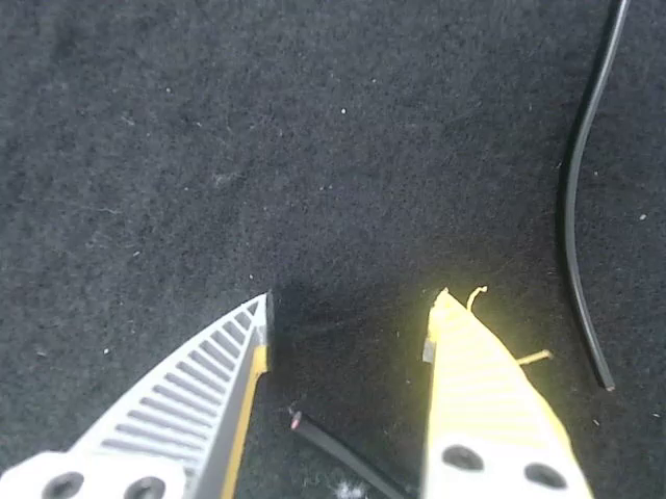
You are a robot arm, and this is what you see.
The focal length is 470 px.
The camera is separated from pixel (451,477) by 69 mm.
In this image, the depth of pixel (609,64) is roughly 134 mm.
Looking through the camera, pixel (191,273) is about 125 mm away.
